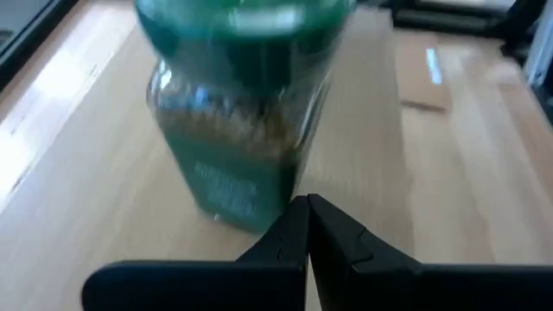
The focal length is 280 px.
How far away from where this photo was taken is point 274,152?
0.251 feet

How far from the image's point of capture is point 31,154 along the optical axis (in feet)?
1.006

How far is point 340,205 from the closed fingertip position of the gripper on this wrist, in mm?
39

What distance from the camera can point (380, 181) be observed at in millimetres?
150

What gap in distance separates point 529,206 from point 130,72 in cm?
42.3

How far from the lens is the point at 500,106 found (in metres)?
0.399

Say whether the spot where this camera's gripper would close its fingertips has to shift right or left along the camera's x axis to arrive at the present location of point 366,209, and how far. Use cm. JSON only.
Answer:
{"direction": "right", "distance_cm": 3.5}

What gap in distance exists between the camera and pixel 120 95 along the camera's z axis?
0.171 meters

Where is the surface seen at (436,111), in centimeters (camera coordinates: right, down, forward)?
(22.0, -6.5, 38.6)

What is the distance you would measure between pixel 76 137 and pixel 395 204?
0.576 feet

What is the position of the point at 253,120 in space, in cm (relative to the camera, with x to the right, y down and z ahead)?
(-0.6, -0.9, 6.9)

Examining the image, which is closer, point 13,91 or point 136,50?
point 136,50

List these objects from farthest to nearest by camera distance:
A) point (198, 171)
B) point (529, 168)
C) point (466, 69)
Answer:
point (466, 69)
point (529, 168)
point (198, 171)

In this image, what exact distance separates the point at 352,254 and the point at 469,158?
0.364 meters

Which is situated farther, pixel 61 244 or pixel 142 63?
pixel 142 63

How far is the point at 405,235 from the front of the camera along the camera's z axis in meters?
0.136

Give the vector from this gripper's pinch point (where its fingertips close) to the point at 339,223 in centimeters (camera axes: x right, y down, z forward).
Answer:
(0.7, -0.1, -3.2)

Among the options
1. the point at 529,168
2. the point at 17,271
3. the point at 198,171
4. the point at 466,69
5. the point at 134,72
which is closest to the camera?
the point at 198,171

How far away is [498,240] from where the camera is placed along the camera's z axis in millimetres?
293

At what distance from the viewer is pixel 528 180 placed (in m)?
0.335

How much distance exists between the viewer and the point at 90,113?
0.162 meters

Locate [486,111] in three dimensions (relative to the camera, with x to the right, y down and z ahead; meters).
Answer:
(0.296, -0.065, 0.392)

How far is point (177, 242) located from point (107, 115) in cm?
9.0

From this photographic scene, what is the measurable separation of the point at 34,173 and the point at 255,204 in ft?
0.399

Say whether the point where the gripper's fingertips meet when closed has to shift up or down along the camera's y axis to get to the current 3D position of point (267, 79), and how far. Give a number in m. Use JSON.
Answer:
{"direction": "up", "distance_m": 0.035}

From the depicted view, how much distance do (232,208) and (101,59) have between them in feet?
1.308
